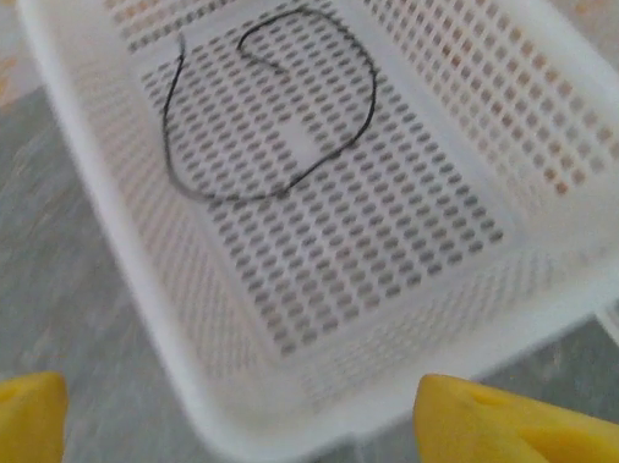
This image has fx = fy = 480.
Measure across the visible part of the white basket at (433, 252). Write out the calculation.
Physical size: about 26.4 cm
Edges: (109, 235), (575, 33)
Apparent size = sqrt((575 - 109)^2 + (235 - 33)^2) = 508 px
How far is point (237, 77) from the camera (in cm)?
38.4
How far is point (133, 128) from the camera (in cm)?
34.5
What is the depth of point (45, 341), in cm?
34.7
